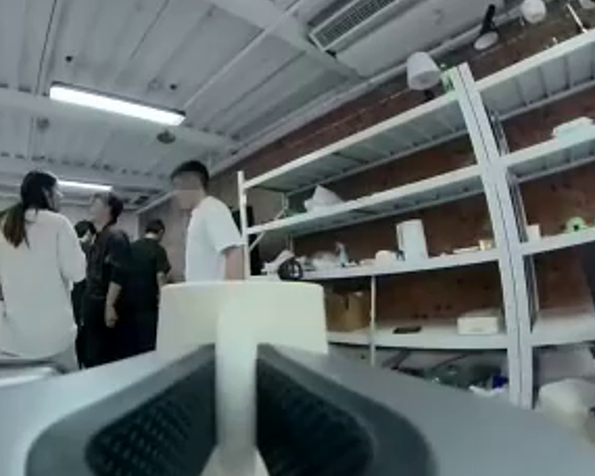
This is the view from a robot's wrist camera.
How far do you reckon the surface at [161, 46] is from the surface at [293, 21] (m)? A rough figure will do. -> 1.2
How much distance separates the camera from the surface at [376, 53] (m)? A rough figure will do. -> 2.3
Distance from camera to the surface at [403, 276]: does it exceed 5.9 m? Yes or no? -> No
